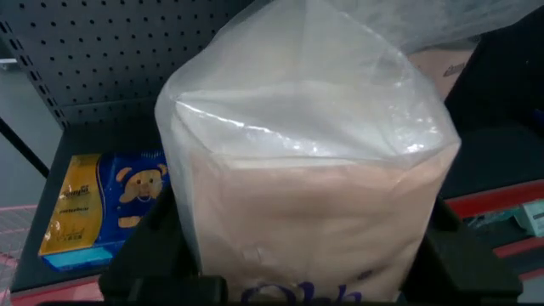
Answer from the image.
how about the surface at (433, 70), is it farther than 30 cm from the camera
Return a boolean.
true
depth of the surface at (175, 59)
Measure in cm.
48.2 cm
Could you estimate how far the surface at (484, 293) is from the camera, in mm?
69 mm
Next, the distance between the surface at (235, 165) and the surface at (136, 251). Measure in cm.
4.1 cm
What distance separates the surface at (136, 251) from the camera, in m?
0.079 m
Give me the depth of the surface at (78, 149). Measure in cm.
47.8 cm
